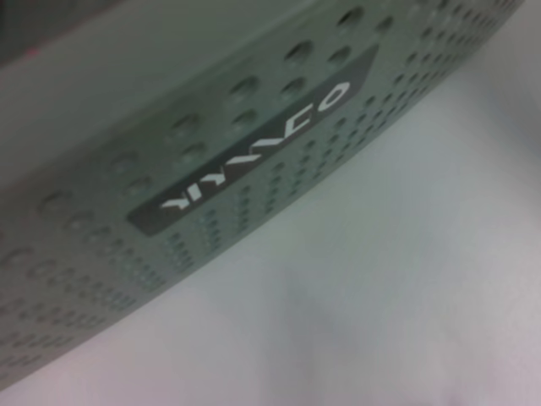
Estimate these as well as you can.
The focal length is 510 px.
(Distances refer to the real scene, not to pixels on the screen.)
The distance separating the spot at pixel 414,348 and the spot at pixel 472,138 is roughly 9.2 cm.
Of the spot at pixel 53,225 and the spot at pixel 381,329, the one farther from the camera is the spot at pixel 381,329.
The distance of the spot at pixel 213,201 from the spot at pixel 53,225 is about 4.6 cm.
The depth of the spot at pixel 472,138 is 22.0 cm.
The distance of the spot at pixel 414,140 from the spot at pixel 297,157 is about 10.1 cm.
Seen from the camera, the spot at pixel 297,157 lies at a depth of 13.4 cm.
